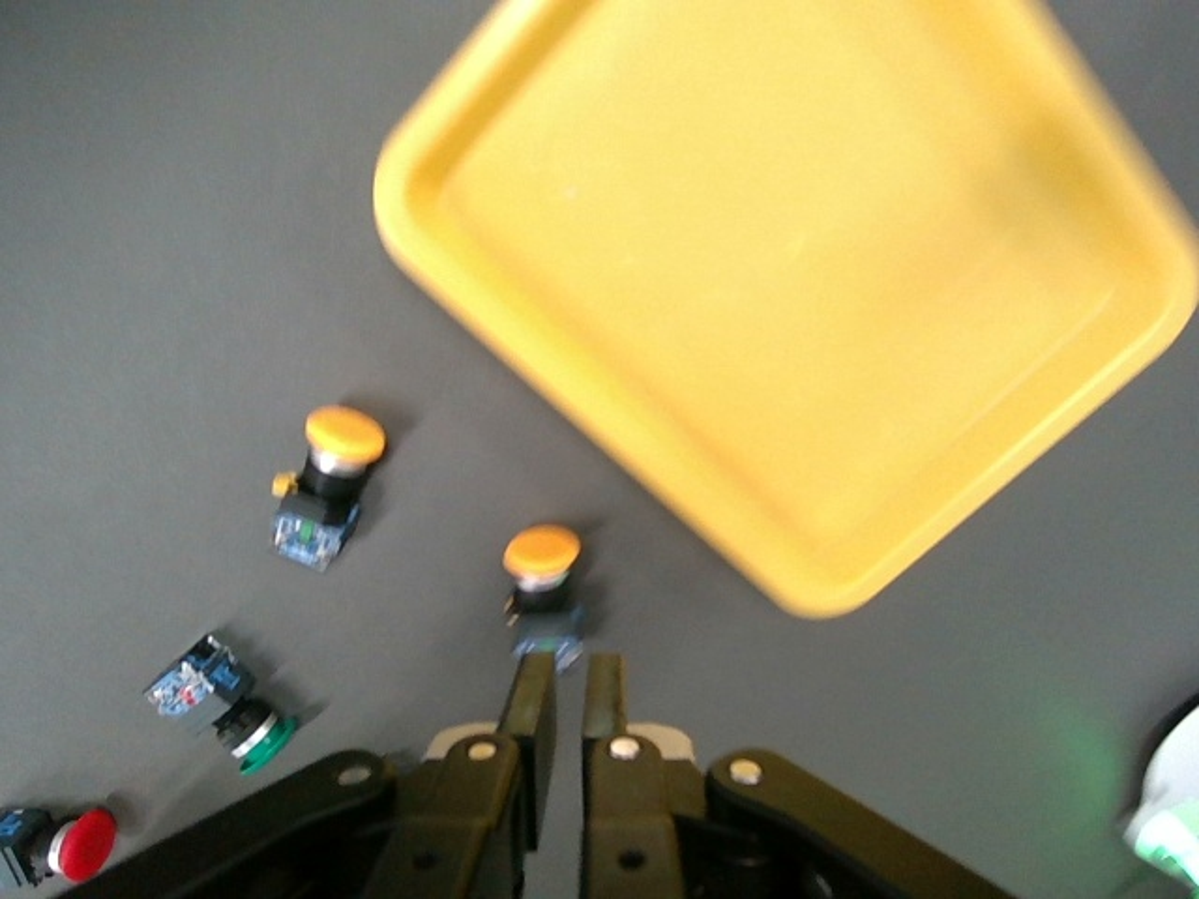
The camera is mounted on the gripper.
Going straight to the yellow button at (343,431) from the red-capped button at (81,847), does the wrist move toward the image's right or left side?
right
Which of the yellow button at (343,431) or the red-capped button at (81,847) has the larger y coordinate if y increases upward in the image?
the yellow button
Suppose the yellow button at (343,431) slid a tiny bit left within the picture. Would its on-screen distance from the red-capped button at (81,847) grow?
no
